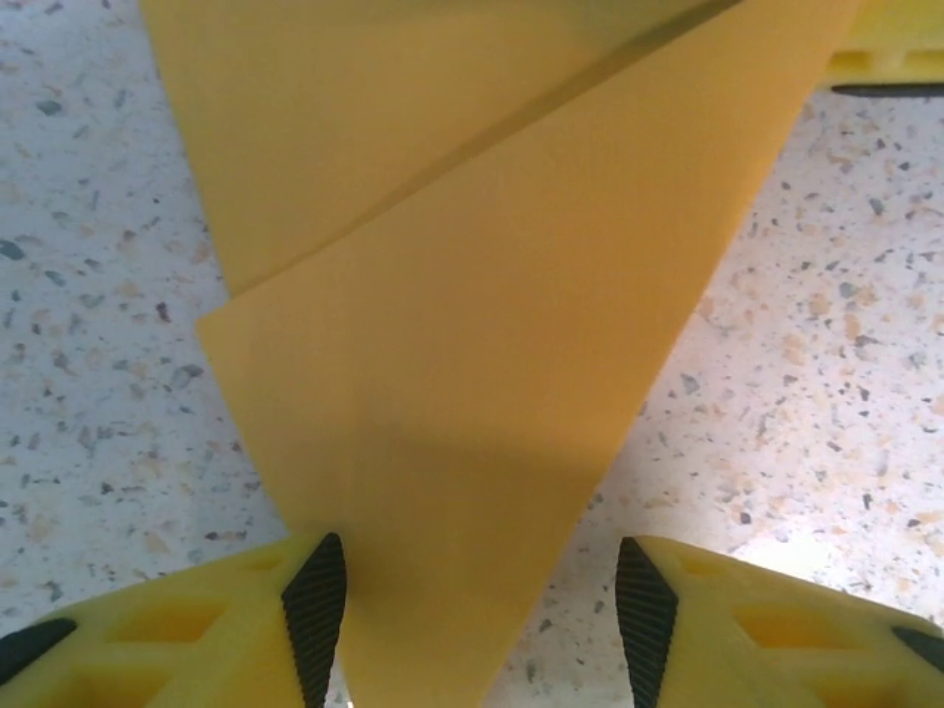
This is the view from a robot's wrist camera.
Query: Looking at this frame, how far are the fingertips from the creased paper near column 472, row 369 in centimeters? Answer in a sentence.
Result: From the end effector fingertips to the creased paper near column 472, row 369 it is 3.2 cm.
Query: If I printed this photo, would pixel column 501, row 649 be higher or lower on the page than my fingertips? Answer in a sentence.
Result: In the photo, pixel column 501, row 649 appears lower than the fingertips.
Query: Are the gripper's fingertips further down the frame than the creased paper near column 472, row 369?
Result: Yes.
